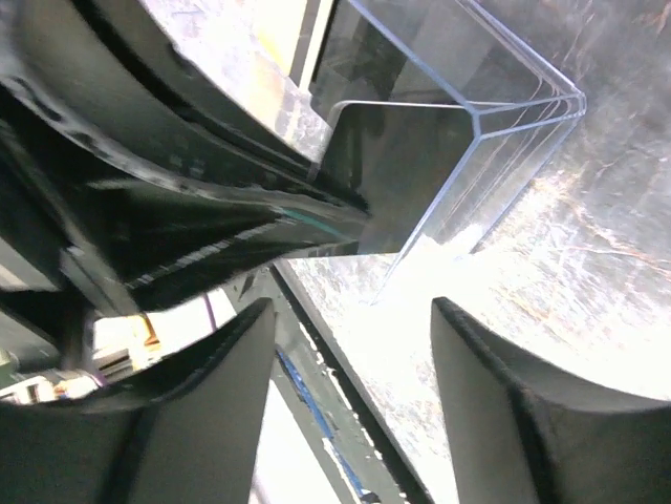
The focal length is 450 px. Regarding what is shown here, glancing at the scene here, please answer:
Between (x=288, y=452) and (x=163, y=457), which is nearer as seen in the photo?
(x=163, y=457)

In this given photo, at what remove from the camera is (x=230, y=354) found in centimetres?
9.6

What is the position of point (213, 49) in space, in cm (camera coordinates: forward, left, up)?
(36.1, 9.6, 15.9)

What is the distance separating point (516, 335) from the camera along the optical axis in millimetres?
202

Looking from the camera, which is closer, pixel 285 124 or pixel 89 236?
pixel 89 236

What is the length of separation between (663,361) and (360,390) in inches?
8.50

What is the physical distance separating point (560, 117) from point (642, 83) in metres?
0.027

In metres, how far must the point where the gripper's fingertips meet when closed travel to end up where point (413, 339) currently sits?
0.127

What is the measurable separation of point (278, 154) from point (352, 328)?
0.684 feet

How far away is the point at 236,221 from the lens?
0.132 metres

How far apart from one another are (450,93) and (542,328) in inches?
4.17

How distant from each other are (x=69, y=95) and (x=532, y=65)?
149 mm

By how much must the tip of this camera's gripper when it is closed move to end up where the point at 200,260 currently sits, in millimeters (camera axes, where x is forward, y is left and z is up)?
(-6, 48, 15)

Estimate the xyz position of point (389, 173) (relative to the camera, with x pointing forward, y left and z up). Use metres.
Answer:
(0.149, -0.018, 0.026)

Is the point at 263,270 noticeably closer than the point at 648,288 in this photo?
No

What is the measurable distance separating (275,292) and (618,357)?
0.934 ft

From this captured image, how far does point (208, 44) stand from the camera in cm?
36.5

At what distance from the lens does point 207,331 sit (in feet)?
1.848

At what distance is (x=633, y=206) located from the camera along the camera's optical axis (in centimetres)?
14.6

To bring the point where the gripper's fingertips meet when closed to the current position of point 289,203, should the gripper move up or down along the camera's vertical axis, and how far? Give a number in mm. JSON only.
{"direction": "up", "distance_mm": 31}

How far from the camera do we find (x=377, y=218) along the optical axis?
0.163 m

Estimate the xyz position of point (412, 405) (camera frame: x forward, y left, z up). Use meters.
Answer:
(0.284, -0.049, -0.097)

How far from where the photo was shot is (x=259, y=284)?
0.422 meters

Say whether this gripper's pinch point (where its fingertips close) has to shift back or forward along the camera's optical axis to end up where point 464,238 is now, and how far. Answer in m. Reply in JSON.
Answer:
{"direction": "forward", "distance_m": 0.061}

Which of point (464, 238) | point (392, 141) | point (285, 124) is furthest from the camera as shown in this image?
point (285, 124)

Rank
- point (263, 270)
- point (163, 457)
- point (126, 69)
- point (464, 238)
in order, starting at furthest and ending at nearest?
1. point (263, 270)
2. point (464, 238)
3. point (126, 69)
4. point (163, 457)

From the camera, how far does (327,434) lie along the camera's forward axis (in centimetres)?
39.5
